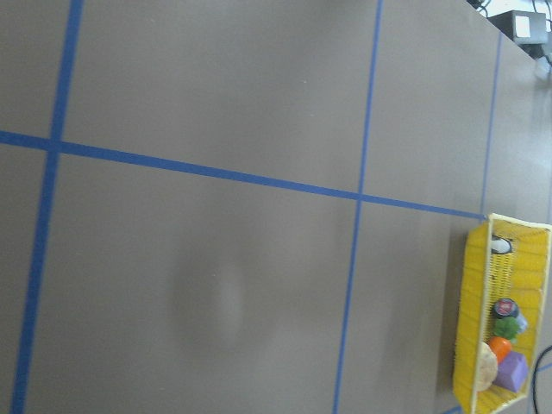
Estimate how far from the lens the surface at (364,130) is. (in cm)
around 58.4 centimetres
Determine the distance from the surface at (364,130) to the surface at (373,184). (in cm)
around 8.1 centimetres
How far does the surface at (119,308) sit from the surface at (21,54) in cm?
around 23.2 centimetres
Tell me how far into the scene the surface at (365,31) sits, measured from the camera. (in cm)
around 57.3 centimetres
